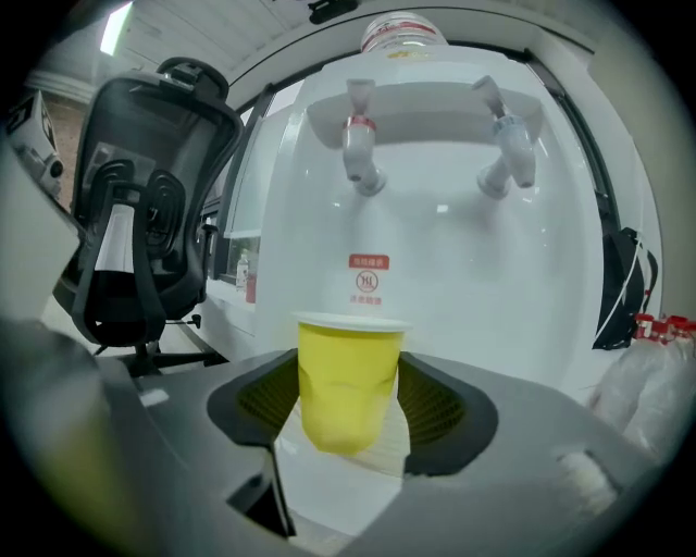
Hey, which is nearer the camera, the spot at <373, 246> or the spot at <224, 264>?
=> the spot at <373, 246>
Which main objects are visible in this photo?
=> Water dispenser, cup, gripper, chair, plastic bags or bottles.
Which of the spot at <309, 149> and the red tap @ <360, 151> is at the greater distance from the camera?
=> the spot at <309, 149>
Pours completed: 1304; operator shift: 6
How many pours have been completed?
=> 1304 pours.
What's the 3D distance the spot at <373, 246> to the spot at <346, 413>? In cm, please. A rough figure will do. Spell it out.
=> thirteen centimetres
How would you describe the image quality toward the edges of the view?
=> The edges are distorted and darkened by the wide-angle lens, and parts of the foreground are blurred.
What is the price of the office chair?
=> The photo cannot show that.
